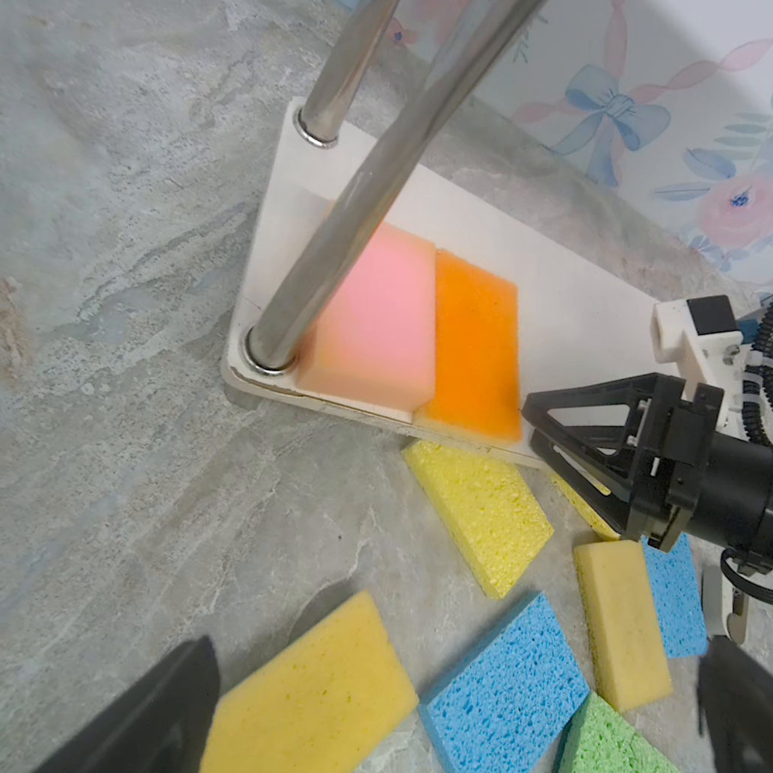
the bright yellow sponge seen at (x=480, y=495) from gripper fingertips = 280 millimeters
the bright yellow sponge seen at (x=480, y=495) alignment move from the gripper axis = right by 17 millimeters; down by 155 millimeters
